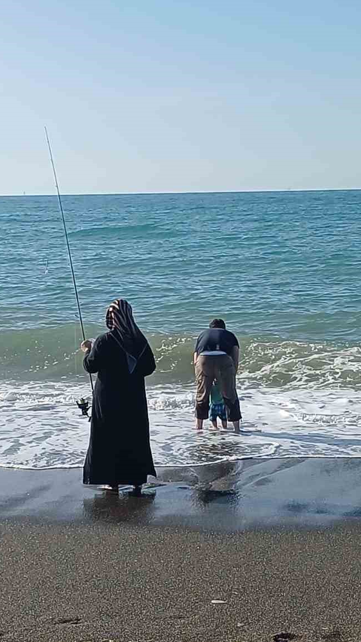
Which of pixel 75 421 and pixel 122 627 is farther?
pixel 75 421

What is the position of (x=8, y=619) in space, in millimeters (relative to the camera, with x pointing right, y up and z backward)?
(-914, -1583, -4711)

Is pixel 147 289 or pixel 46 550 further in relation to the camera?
pixel 147 289

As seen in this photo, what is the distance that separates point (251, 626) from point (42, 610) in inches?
45.2

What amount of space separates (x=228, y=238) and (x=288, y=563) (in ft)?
92.6

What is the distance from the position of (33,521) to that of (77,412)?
172 inches

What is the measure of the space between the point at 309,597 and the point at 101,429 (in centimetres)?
291

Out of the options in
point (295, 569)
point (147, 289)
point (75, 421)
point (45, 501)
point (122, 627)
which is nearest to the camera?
point (122, 627)

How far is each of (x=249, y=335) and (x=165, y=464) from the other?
7927 millimetres

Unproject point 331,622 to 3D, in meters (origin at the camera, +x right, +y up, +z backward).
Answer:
(0.79, -1.57, -4.67)

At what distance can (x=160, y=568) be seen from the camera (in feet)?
18.4

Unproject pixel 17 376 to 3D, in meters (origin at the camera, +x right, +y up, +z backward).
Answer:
(-2.49, -0.85, -13.76)

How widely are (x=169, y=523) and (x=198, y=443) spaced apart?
2806mm

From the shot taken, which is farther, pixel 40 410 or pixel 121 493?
pixel 40 410

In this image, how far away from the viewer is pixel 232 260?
87.6 ft

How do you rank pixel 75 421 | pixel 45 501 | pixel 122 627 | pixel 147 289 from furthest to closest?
pixel 147 289
pixel 75 421
pixel 45 501
pixel 122 627

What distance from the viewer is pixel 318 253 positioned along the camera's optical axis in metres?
27.5

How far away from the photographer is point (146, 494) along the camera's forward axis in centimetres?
750

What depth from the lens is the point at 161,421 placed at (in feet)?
34.3

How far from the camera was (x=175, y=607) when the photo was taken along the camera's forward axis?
4900 millimetres

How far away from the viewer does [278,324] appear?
17.2 metres

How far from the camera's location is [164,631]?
4554 mm

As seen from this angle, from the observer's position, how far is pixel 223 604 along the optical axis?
4.94m
